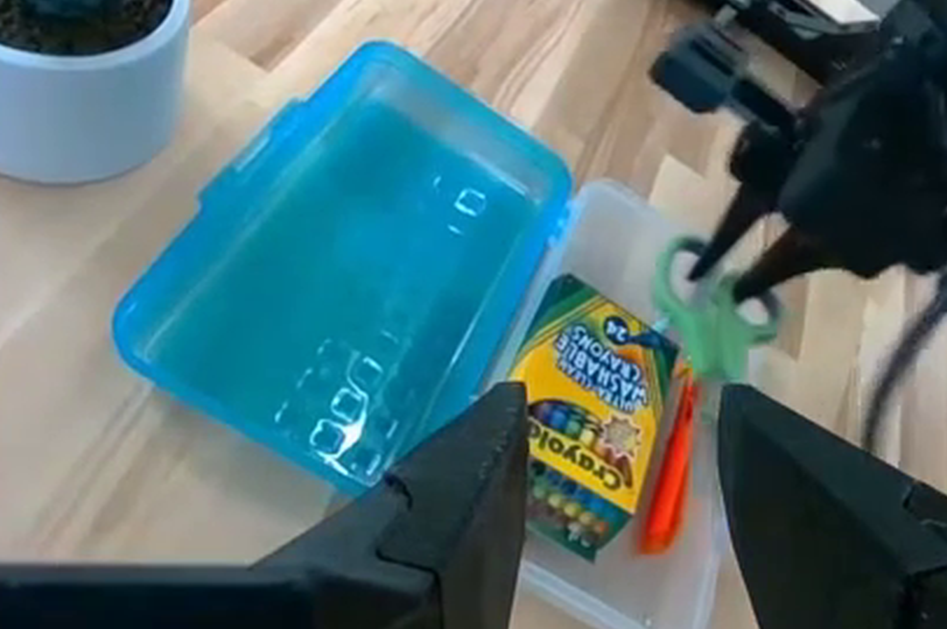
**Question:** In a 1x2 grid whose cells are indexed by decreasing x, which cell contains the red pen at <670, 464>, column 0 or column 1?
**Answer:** Column 0.

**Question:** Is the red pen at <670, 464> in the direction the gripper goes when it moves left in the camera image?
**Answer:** No.

